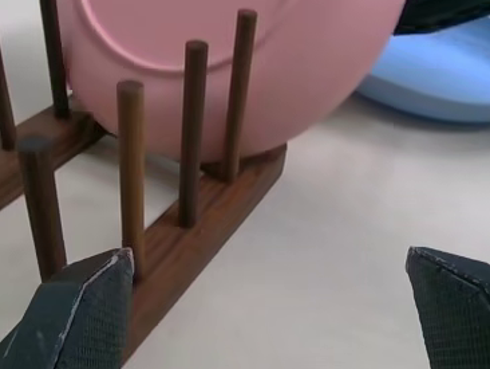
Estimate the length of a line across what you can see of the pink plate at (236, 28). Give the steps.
Real size ≈ 15.6 cm
Edges: (62, 28), (392, 28)
Apparent size = 392 - 62 = 330 px
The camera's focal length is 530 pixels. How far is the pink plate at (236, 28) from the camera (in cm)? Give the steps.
Depth = focal length * real size / apparent size = 530 * 15.6 / 330 = 25.1 cm
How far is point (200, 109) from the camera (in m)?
0.20
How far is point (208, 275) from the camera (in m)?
0.24
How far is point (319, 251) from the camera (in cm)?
25.6
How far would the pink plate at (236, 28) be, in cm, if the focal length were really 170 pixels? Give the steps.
Depth = focal length * real size / apparent size = 170 * 15.6 / 330 = 8.0 cm
